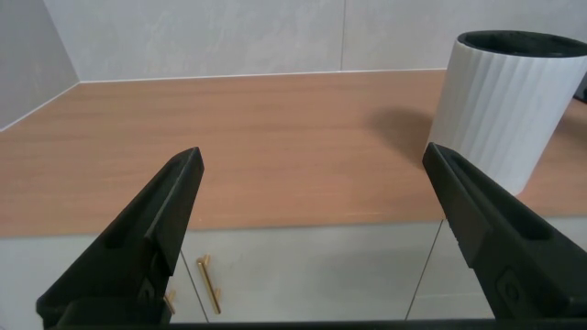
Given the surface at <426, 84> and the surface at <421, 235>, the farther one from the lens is the surface at <426, 84>.
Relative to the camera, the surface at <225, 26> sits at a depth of 32.0 in.
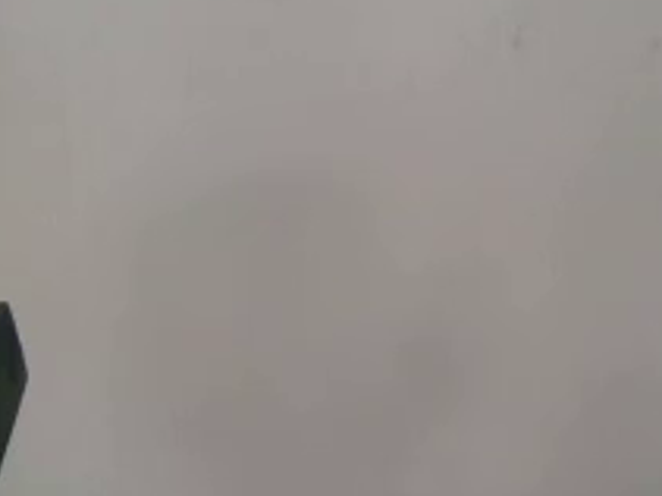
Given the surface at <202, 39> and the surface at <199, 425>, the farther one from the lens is the surface at <199, 425>.
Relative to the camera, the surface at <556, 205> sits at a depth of 13.5 in.
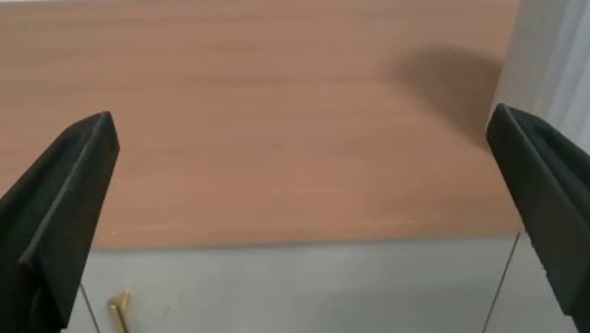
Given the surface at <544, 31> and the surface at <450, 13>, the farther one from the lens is the surface at <450, 13>.
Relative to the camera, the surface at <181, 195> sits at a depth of 17.2 in.
